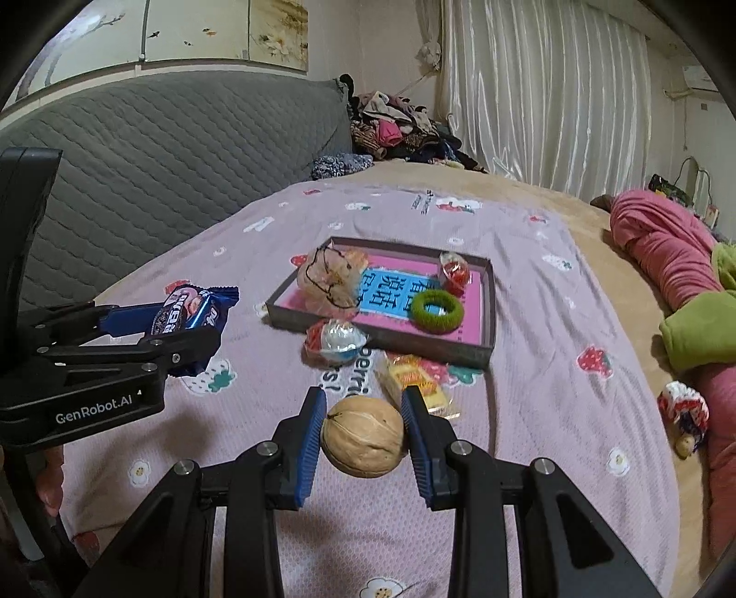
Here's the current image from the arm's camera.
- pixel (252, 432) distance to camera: 24.9 centimeters
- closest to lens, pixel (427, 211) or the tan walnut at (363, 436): the tan walnut at (363, 436)
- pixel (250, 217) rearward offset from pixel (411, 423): 61.4 centimeters
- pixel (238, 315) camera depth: 39.7 centimeters
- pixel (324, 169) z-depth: 120.9 centimeters
